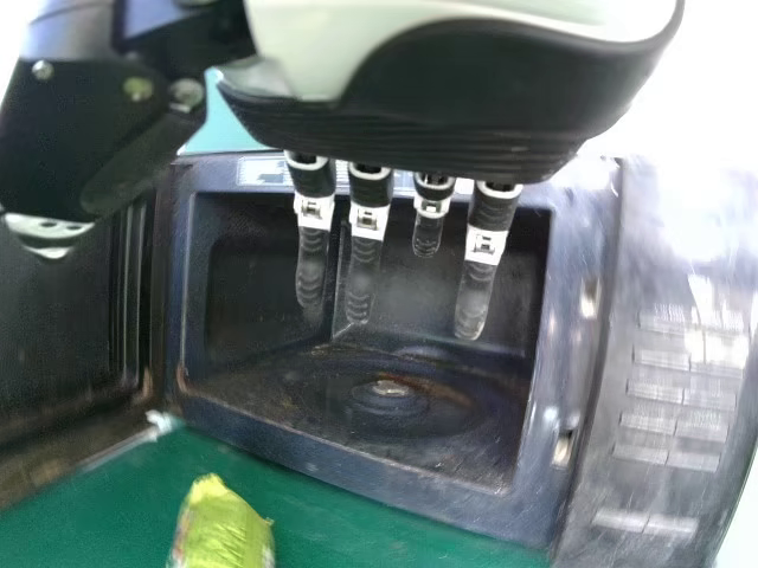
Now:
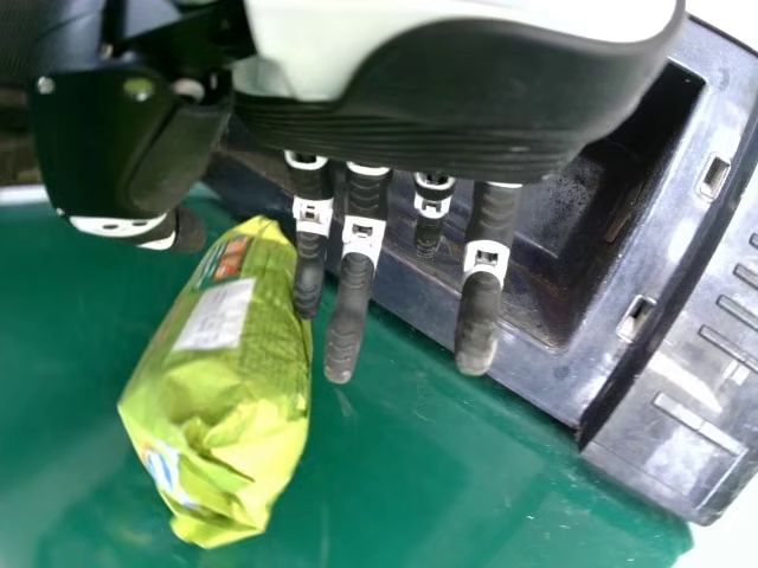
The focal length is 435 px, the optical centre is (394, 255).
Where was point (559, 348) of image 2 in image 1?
[509, 487]
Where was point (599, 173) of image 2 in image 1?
[533, 267]
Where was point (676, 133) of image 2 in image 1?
[541, 262]
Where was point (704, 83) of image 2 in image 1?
[548, 205]
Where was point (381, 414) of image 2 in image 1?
out of view
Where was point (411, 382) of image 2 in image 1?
[387, 556]
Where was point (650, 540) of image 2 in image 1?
out of view
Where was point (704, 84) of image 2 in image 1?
[549, 207]
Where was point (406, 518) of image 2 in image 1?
out of view
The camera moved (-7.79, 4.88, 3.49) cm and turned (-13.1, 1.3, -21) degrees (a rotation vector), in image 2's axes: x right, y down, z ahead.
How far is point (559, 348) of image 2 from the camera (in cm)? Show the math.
In image 1: (509, 487)
Lens distortion: too large to triangulate
Depth: about 23.8 cm
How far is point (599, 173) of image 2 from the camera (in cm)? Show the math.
In image 1: (533, 267)
Lens distortion: too large to triangulate
Depth: about 46.3 cm
